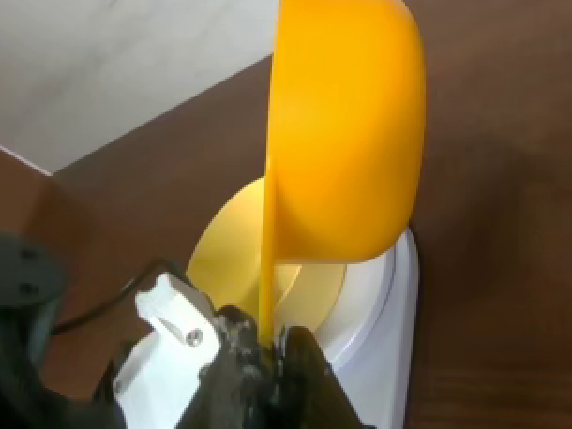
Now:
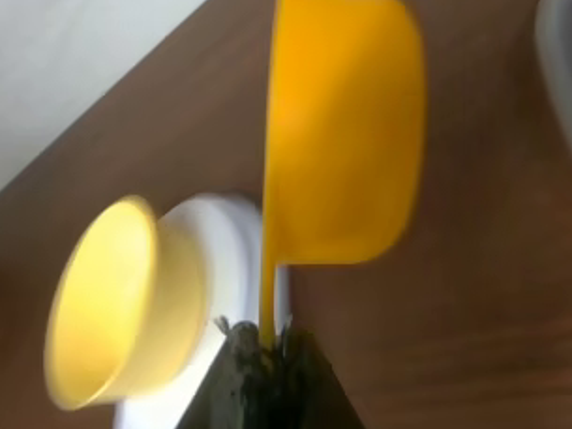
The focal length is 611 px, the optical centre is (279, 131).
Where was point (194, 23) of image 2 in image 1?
hidden
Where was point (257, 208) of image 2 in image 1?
hidden
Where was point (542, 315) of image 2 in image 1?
out of view
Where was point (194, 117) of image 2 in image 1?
hidden
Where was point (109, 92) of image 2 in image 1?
[245, 71]
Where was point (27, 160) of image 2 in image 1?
[148, 117]
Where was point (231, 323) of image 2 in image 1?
[366, 308]
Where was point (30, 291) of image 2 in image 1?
[135, 237]
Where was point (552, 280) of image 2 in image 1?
out of view
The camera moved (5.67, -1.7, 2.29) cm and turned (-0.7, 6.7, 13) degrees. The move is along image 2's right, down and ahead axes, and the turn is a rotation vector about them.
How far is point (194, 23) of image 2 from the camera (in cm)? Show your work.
In image 1: hidden, so can't triangulate
Estimated depth: about 62.0 cm
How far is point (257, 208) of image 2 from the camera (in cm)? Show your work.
In image 1: hidden, so can't triangulate
Estimated depth: about 41.9 cm
